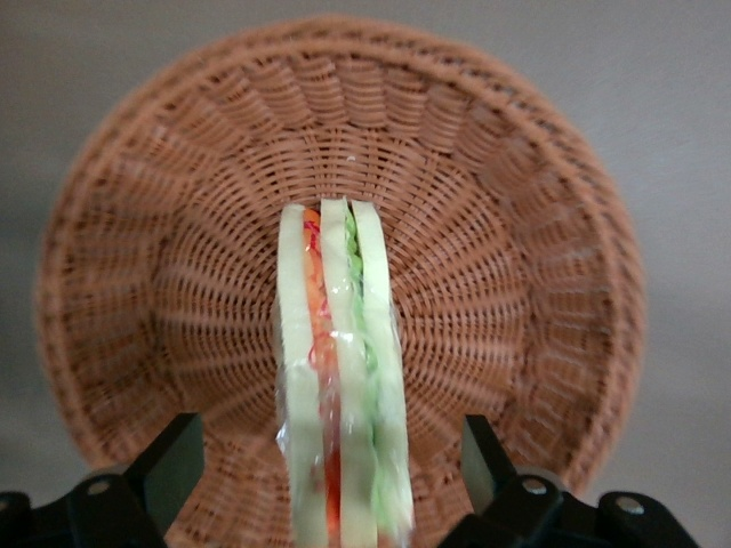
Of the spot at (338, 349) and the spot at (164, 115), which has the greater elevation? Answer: The spot at (338, 349)
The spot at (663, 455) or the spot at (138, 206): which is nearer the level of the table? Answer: The spot at (663, 455)
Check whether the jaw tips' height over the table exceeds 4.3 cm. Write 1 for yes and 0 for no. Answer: 1
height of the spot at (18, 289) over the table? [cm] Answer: 0.0 cm
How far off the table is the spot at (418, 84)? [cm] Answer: 4.4 cm
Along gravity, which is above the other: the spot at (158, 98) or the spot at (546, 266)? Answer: The spot at (158, 98)
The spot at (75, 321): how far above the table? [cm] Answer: 4.4 cm
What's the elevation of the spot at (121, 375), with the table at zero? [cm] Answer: 2.7 cm
